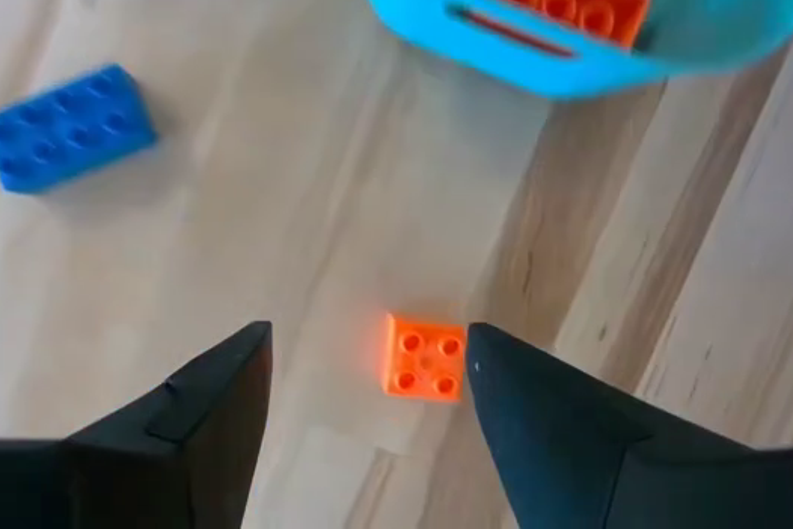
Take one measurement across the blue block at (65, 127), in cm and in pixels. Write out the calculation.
True size: about 3.6 cm
Endpoints: (50, 90), (84, 173)
Size in pixels = sqrt((84 - 50)^2 + (173 - 90)^2) = 90 px
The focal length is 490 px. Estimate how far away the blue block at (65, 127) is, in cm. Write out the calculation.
Distance = focal length * true size / size in pixels = 490 * 3.6 / 90 = 19.6 cm
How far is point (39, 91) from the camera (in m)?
0.22
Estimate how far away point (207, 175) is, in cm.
21.8
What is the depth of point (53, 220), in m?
0.22
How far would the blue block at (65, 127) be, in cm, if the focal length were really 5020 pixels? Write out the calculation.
Distance = focal length * true size / size in pixels = 5020 * 3.6 / 90 = 200.8 cm
